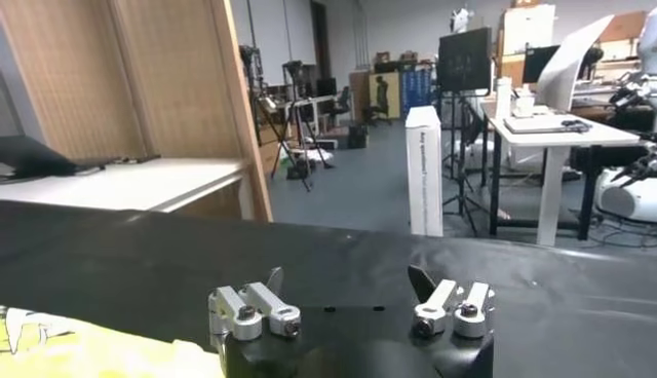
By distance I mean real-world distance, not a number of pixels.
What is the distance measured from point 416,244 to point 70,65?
221.2 cm

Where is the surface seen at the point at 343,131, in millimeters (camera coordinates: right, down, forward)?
(225, -1060, 5748)

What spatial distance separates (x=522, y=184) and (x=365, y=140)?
2782mm

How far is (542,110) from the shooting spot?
6.227 ft

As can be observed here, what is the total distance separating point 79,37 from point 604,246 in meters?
3.21

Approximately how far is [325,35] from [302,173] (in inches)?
182.53

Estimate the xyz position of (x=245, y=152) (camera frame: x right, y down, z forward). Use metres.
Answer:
(-0.363, -0.180, 1.454)

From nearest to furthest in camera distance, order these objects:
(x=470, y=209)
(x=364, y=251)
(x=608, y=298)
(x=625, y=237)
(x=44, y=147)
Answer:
(x=608, y=298) → (x=364, y=251) → (x=44, y=147) → (x=625, y=237) → (x=470, y=209)

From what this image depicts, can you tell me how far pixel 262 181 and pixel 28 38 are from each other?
1572 millimetres

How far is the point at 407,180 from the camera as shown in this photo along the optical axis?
11.503 ft

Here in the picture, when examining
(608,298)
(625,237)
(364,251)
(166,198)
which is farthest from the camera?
(625,237)

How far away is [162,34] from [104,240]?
122.3 centimetres

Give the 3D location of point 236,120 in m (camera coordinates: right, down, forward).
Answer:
(-0.445, -0.351, 1.606)

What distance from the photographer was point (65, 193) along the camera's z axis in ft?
3.68

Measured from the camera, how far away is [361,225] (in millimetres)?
2590

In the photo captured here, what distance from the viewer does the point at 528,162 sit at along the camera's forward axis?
3.34m

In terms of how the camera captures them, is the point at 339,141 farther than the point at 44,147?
Yes

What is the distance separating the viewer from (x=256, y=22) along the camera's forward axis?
19.645 ft

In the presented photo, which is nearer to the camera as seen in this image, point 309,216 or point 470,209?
point 470,209

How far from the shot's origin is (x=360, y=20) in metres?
6.89

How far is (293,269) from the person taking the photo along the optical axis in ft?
1.70

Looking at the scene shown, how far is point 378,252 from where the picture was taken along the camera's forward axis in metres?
0.54

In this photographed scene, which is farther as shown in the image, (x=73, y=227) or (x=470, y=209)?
(x=470, y=209)
